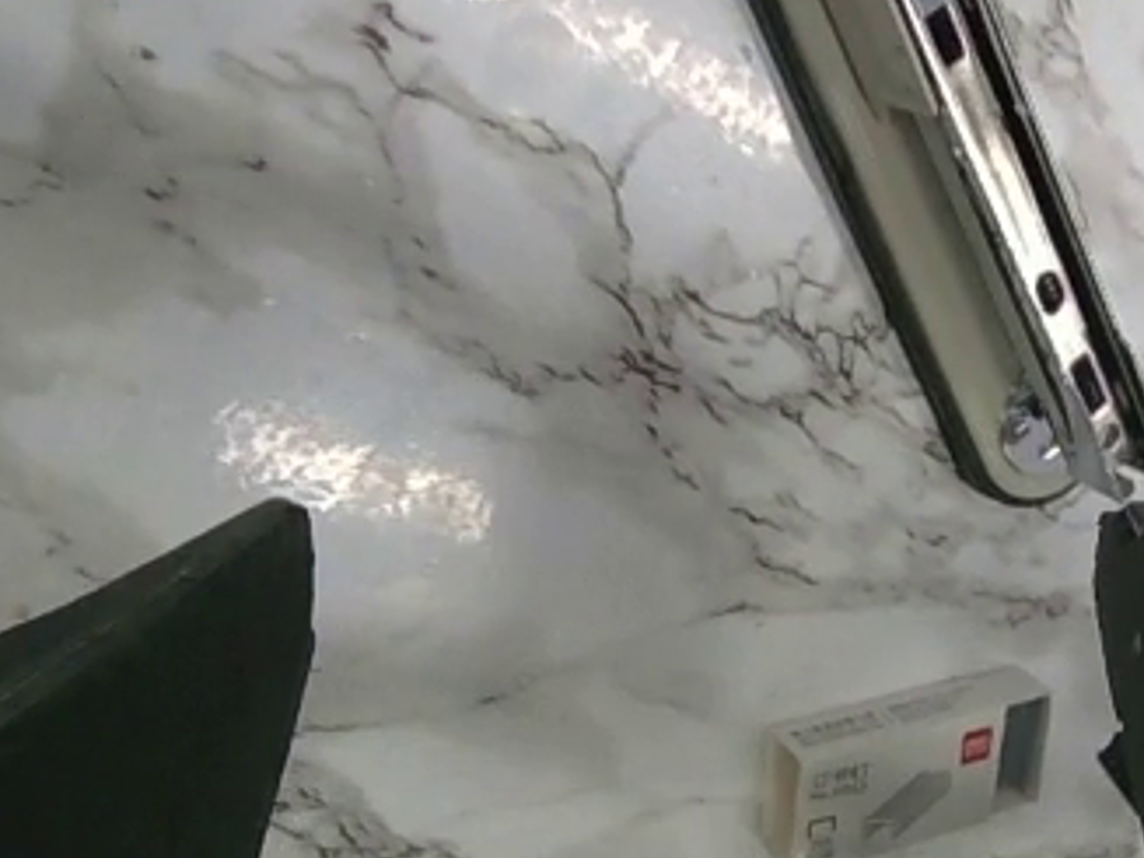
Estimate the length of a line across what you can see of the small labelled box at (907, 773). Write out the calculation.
Physical size ≈ 3.4 cm
Edge pixels: (888, 695), (924, 838)
Size in the image = sqrt((924 - 888)^2 + (838 - 695)^2) = 147 px
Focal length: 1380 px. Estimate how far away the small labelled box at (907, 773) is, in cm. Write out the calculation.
Depth = focal length * physical size / size in the image = 1380 * 3.4 / 147 = 31.9 cm
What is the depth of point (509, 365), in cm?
24.2
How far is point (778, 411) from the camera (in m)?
0.273
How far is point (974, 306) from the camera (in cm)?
27.3
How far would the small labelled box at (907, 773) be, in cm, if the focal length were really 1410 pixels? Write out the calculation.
Depth = focal length * physical size / size in the image = 1410 * 3.4 / 147 = 32.6 cm
